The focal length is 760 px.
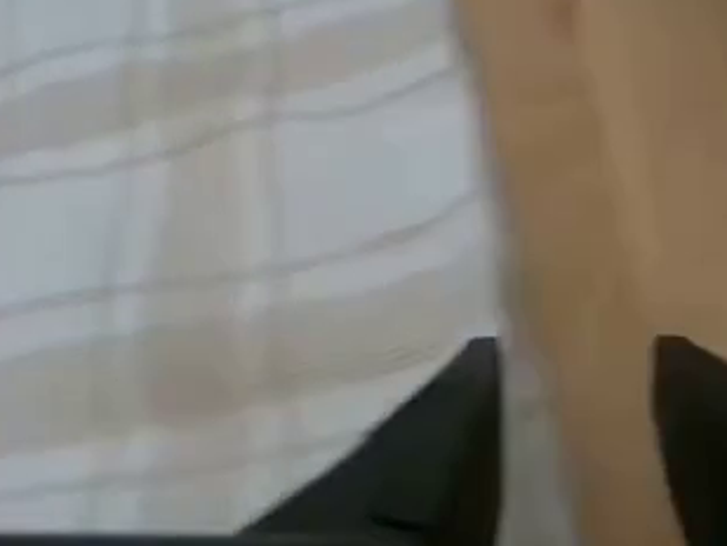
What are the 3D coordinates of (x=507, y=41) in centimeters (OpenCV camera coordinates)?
(3.6, -5.8, 18.5)

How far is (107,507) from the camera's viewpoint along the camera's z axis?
6.17 inches

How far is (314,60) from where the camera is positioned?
0.654ft

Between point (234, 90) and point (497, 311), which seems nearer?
point (497, 311)

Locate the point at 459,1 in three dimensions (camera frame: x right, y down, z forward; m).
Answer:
(0.025, -0.071, 0.196)

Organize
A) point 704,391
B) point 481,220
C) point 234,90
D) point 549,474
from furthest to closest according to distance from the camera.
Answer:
point 234,90
point 481,220
point 549,474
point 704,391

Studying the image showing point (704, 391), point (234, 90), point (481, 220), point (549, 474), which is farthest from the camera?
point (234, 90)

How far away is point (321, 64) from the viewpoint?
0.20 m

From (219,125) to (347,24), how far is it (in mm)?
42

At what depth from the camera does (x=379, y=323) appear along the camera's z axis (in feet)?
0.52

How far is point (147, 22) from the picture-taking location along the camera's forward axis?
22.4 cm

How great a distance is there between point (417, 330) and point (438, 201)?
31mm

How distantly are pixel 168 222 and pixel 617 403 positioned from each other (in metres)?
0.11

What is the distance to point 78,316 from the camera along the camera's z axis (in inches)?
7.11

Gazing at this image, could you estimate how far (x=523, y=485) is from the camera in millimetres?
134

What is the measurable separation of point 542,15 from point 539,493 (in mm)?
117

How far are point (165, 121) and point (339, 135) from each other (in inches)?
1.88

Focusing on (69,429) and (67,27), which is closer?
(69,429)

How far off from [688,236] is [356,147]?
0.08 metres

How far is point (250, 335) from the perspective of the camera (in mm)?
166

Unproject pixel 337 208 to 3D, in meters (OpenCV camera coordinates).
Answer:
(-0.005, -0.015, 0.175)

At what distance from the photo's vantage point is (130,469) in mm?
159

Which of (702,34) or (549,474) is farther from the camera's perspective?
(702,34)
